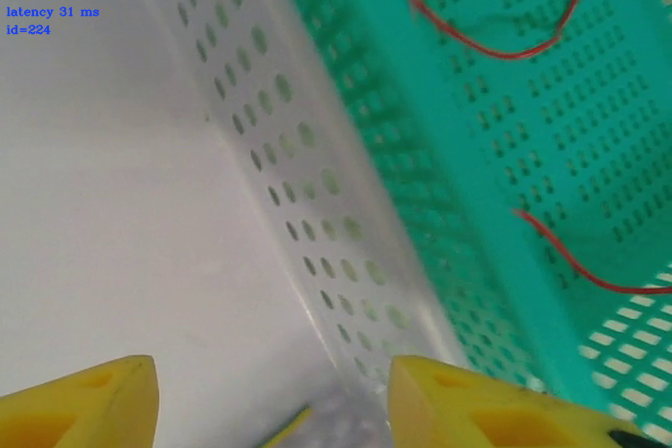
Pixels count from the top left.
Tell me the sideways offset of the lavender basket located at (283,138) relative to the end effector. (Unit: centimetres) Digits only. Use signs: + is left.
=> -0.4
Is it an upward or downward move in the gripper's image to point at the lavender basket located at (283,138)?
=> up
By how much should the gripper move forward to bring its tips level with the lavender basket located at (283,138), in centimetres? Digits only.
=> 7.9
